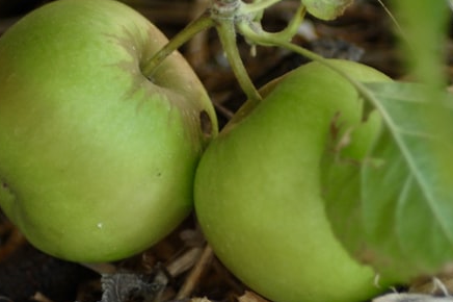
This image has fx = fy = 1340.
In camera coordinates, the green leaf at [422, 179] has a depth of 11.9in.
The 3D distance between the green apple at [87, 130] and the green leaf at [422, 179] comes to 3.4in.
